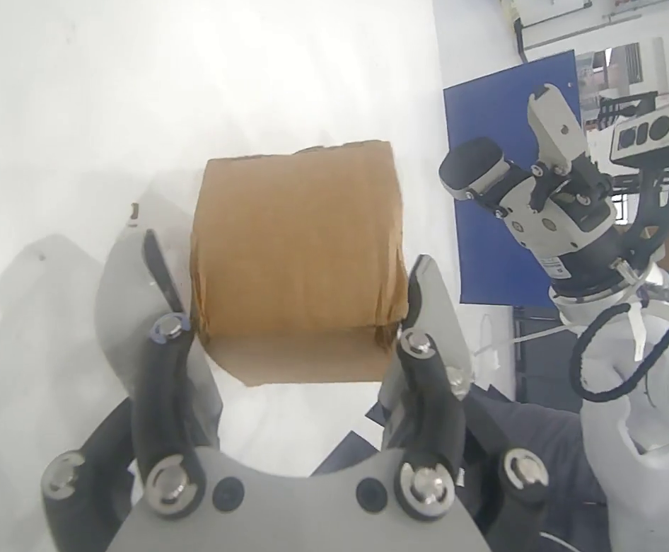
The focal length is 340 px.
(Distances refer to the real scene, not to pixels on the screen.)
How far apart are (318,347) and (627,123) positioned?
32.9cm

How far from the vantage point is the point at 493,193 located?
0.987 ft

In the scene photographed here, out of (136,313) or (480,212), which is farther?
(480,212)

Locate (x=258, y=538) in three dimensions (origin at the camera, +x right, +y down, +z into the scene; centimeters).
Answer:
(-1.2, 4.2, 5.3)

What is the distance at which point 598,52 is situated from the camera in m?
4.53

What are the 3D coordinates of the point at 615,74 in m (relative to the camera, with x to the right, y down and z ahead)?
(4.017, -2.850, 4.726)

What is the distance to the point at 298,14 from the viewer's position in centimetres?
25.2

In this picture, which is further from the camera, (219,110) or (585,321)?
(585,321)

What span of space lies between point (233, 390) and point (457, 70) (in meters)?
3.43

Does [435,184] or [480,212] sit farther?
[480,212]

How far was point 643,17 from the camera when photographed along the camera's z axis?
3980 millimetres

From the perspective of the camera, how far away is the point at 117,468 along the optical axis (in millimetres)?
74

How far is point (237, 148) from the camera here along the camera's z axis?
209 millimetres

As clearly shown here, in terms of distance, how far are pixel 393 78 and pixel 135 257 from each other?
1.281 feet

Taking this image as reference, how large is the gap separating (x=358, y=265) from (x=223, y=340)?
0.05 m

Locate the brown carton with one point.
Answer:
(298, 197)

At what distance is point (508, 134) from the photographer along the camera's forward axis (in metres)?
0.56

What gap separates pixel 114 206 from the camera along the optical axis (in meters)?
0.15
